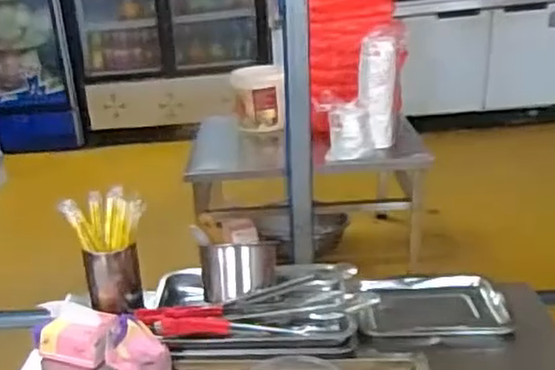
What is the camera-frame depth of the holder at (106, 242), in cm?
122.0
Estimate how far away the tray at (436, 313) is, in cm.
119.0
